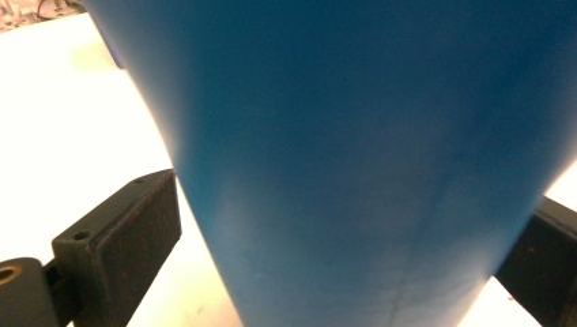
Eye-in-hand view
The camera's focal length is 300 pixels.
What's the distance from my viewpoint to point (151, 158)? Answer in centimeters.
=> 22.2 cm
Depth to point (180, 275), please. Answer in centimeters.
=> 15.8 cm
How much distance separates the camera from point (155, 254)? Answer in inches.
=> 3.2 in
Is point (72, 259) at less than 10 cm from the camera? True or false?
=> True
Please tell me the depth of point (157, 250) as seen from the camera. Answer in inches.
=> 3.2 in
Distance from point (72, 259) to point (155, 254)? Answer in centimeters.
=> 2.6 cm
